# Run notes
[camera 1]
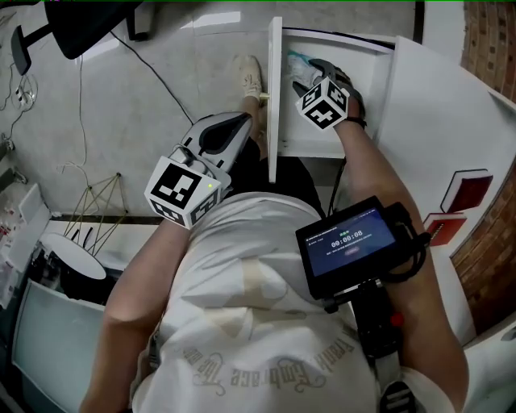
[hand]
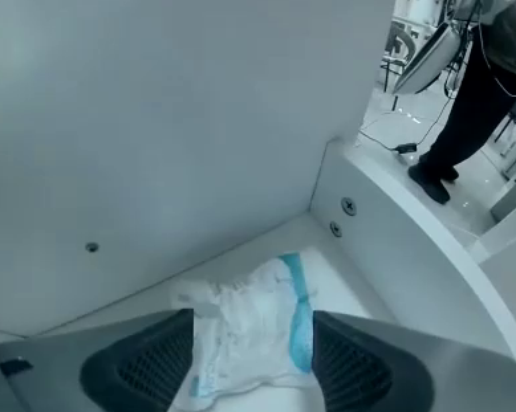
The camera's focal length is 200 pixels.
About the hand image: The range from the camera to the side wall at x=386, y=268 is twelve centimetres.
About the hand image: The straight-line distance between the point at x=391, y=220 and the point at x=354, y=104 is eight centimetres.
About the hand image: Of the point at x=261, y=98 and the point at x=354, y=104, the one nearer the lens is the point at x=261, y=98.
